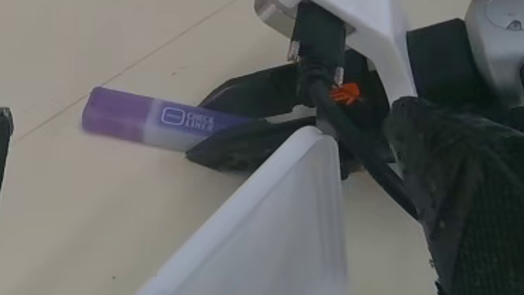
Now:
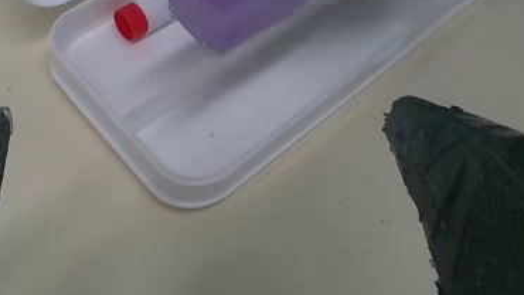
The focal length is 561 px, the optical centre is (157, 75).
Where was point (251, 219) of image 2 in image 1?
out of view
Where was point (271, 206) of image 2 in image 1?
out of view
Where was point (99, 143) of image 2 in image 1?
out of view
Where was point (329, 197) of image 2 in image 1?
out of view
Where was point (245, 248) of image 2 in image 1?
out of view
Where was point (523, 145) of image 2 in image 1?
on the gripper
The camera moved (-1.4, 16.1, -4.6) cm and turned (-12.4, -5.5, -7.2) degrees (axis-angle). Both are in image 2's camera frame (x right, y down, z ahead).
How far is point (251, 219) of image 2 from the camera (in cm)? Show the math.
Same point in image 1: out of view, so can't triangulate
Depth ≈ 18.2 cm
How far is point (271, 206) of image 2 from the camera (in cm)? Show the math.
Same point in image 1: out of view, so can't triangulate
Depth ≈ 18.5 cm
